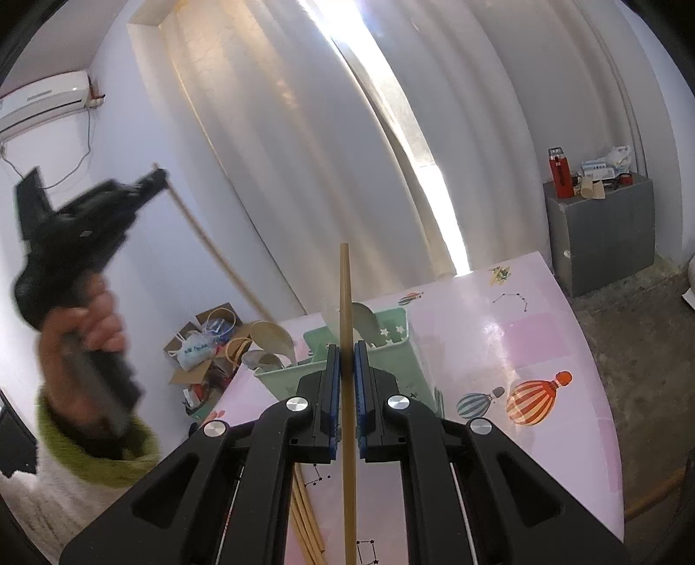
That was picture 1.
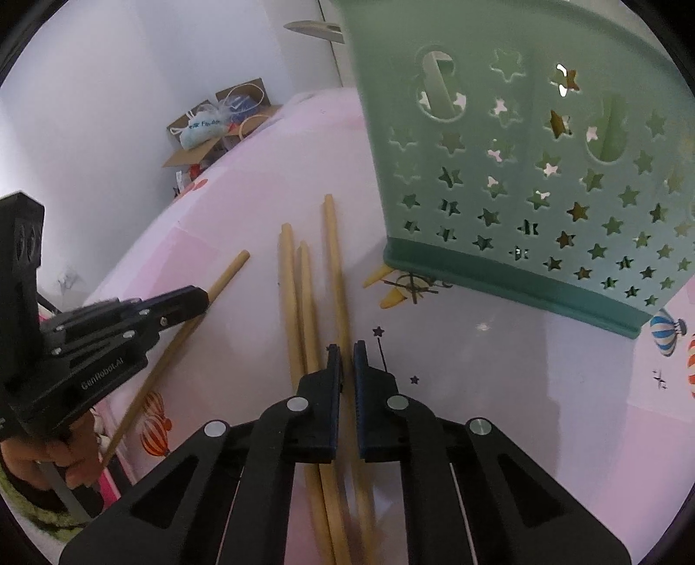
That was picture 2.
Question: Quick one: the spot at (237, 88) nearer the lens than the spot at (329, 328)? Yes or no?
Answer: no

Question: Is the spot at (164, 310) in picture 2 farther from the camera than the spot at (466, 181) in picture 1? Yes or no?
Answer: no

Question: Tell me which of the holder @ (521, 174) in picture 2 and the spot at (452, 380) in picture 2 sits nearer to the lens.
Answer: holder @ (521, 174) in picture 2

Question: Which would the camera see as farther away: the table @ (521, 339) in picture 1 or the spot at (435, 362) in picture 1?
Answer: spot at (435, 362) in picture 1

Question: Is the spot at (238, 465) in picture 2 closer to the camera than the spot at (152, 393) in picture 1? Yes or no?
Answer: yes

